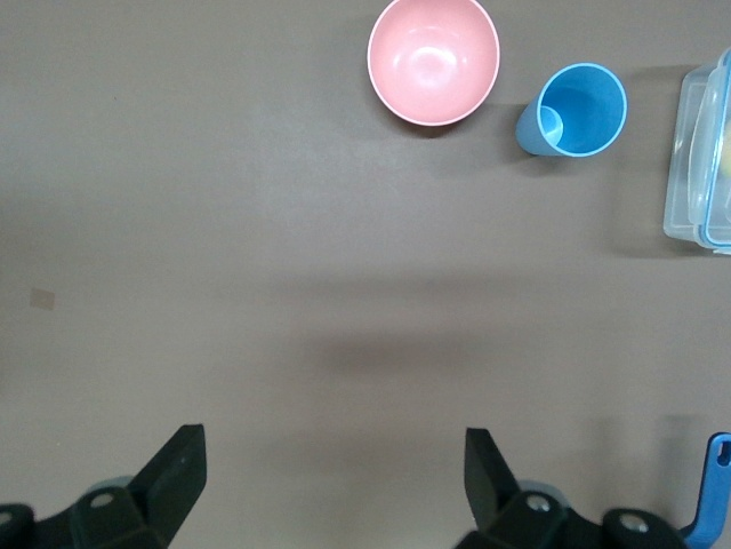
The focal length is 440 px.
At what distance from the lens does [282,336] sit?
1.785 ft

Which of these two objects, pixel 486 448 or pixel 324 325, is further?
pixel 324 325

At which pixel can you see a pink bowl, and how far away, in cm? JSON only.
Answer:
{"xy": [434, 60], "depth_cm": 48.0}

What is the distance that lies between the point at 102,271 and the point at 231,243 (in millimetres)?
165

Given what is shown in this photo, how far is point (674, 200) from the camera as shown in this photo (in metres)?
0.502

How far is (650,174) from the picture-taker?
0.510 metres

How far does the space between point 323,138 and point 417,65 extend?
0.130 meters

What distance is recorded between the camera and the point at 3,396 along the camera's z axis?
0.561 m

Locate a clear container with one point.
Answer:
(696,159)

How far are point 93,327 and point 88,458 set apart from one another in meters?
0.177

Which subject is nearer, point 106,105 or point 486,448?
point 486,448

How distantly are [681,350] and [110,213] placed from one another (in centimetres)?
71.5

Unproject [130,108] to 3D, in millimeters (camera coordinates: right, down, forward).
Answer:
(-275, -194, 506)

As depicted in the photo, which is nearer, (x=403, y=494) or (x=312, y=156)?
(x=312, y=156)

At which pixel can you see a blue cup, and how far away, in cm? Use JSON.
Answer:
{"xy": [578, 112], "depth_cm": 46.3}

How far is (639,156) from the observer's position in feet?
1.665

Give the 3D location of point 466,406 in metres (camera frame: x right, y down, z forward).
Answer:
(0.123, 0.164, 0.555)

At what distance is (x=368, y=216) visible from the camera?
521mm

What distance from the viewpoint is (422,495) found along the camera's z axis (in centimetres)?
57.5

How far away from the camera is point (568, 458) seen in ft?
1.850
